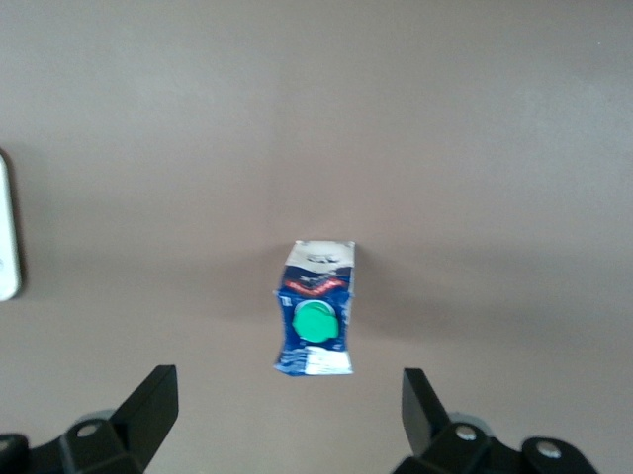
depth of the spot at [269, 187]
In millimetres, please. approximately 483 millimetres
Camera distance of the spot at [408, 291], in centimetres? approximately 50.0 centimetres
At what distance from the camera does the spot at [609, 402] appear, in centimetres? approximately 51.4 centimetres
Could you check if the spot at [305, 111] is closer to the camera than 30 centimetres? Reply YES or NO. NO
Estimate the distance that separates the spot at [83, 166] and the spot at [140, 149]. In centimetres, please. approximately 8.3 centimetres
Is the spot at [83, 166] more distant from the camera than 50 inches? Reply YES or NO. NO
